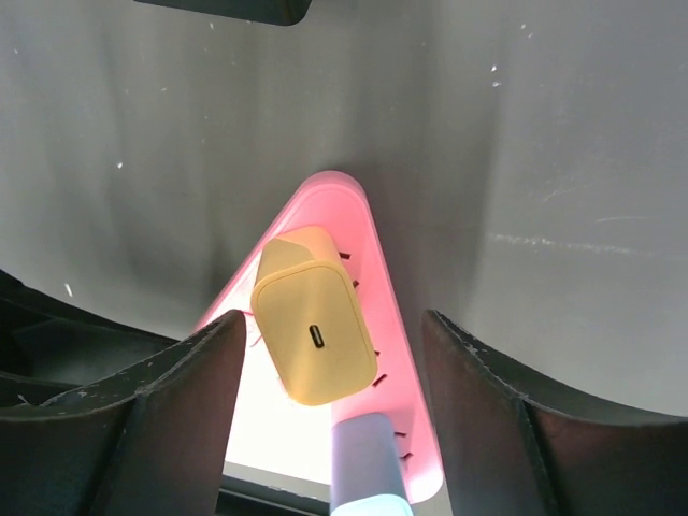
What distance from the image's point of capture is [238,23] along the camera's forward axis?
0.16 meters

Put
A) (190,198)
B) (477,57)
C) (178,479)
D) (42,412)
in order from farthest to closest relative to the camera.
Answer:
(190,198) > (477,57) > (178,479) > (42,412)

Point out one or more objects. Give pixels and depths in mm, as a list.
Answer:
- pale blue plug (371, 468): 152 mm
- pink socket (334, 199): 147 mm
- yellow plug (314, 327): 123 mm

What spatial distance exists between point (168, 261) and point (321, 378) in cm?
12.6

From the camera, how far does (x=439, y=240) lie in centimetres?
17.6

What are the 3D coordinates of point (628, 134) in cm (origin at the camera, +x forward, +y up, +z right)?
(14.5, 4.4, 9.9)

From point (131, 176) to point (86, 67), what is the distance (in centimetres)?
5.0

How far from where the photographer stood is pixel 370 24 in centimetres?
15.2

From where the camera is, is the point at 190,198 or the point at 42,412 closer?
the point at 42,412

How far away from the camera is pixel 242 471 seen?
26.5 cm

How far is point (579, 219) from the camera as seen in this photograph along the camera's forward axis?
0.16 m

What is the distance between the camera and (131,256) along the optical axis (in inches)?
8.64

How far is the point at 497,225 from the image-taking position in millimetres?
168

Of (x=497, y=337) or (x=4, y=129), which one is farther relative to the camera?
(x=4, y=129)

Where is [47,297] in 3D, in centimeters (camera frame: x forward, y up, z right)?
(17.6, -1.5, -12.5)

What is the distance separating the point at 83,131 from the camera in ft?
0.65

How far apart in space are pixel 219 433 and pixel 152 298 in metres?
0.13

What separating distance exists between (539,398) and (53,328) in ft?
0.59
